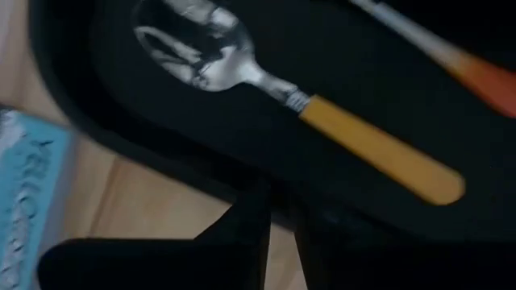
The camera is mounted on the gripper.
Which direction, right or left, would you tug the orange handle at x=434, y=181 to get it nearer the middle of the image?

left

For someone being photographed and looking back at this camera, is the orange handle on their right or left?

left

